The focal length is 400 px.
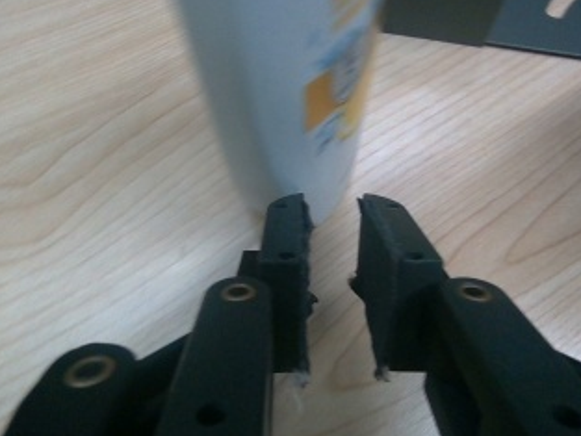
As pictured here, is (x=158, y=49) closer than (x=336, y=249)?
No

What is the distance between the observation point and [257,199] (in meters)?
0.109

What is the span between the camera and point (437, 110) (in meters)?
0.157

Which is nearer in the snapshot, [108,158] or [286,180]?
[286,180]

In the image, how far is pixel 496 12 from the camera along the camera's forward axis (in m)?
0.158

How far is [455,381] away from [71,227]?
12.8cm

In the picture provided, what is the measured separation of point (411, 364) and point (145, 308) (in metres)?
0.083

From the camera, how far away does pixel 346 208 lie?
0.454 feet

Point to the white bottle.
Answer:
[292, 86]

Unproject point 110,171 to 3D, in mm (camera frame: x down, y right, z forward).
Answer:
(-17, -66, 149)

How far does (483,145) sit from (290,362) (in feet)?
0.376

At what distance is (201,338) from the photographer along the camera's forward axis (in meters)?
0.061

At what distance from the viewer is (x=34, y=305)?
128 mm

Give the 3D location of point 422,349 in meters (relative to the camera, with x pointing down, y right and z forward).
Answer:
(0.026, 0.026, 0.079)

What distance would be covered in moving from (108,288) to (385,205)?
0.298ft

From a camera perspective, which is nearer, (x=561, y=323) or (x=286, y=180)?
(x=286, y=180)

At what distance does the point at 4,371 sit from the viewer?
11.9 centimetres

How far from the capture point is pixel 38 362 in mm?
120
